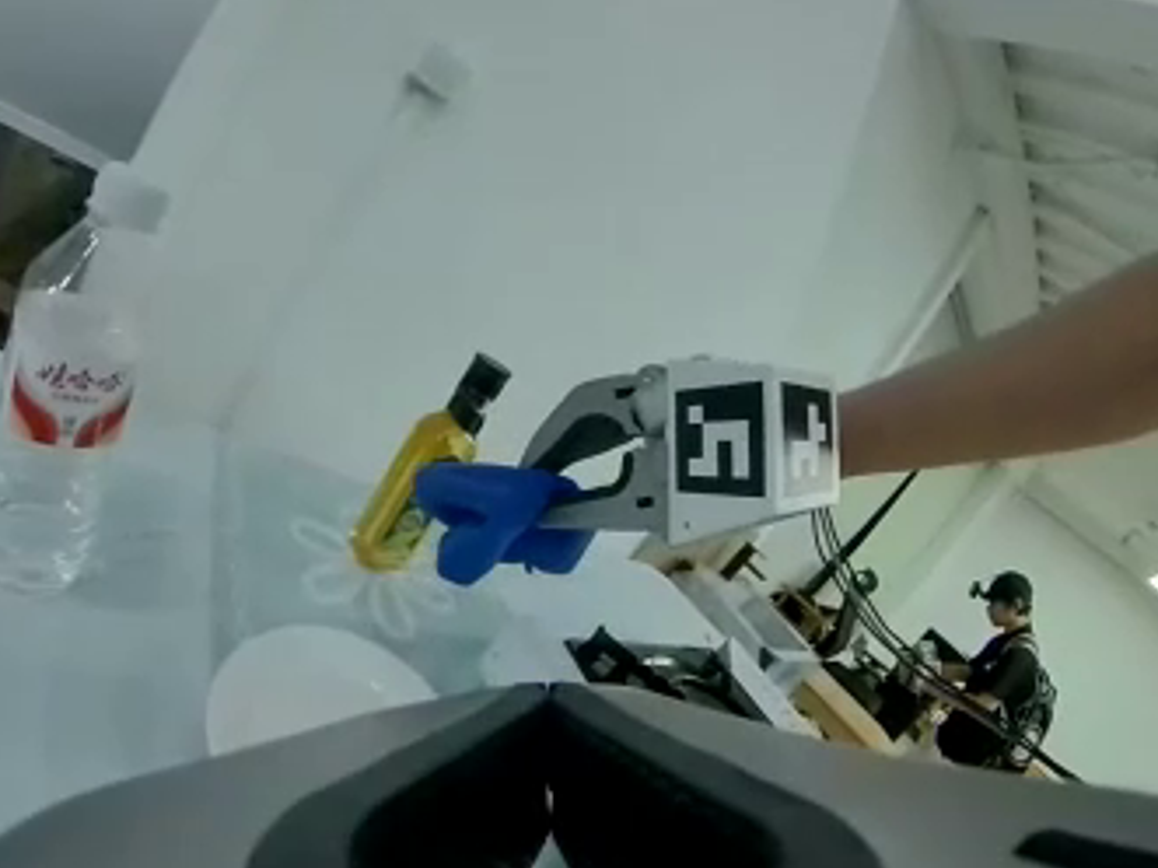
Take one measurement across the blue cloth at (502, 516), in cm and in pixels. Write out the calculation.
Actual span ≈ 5.9 cm
Opposite edges: (502, 467), (502, 561)
Span in the image = 561 - 467 = 94 px
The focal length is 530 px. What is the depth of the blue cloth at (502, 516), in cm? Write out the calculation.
Distance = focal length × actual span / span in the image = 530 × 5.9 / 94 = 33.3 cm
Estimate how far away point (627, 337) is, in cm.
130.9
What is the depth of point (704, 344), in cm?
143.8
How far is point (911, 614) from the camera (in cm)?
404.9
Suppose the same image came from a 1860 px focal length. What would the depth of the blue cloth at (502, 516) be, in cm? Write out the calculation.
Distance = focal length × actual span / span in the image = 1860 × 5.9 / 94 = 116.7 cm
